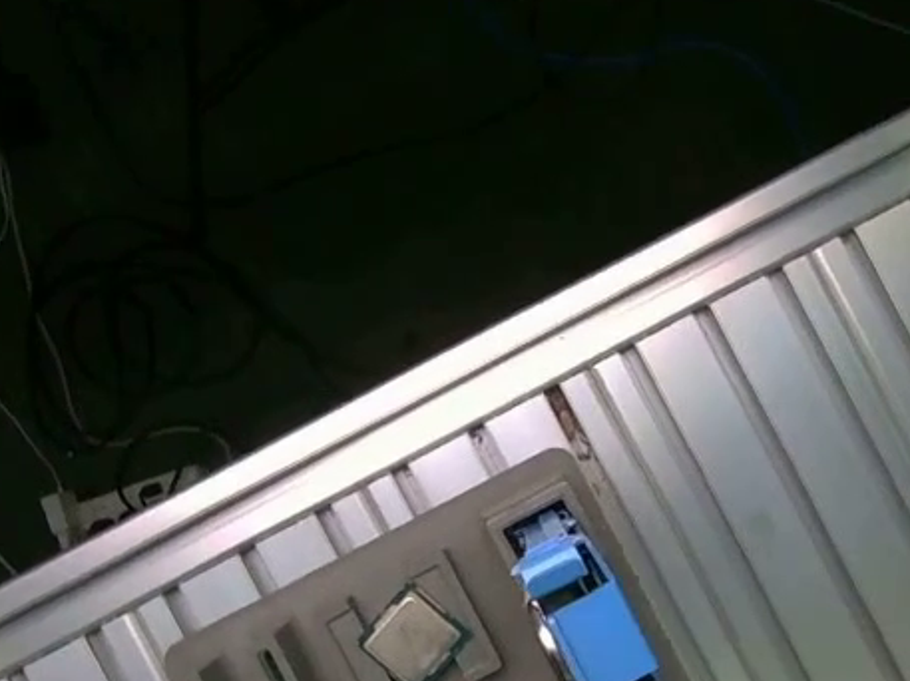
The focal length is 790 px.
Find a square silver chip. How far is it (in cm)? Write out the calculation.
Location: (413, 640)
Opposite edges: (382, 612), (445, 667)
Size in the image = sqrt((445 - 382)^2 + (667 - 612)^2) = 84 px
Physical size ≈ 3.7 cm
Depth = focal length * physical size / size in the image = 790 * 3.7 / 84 = 34.8 cm
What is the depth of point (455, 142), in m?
1.195
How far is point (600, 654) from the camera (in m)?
0.208
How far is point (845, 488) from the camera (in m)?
0.372
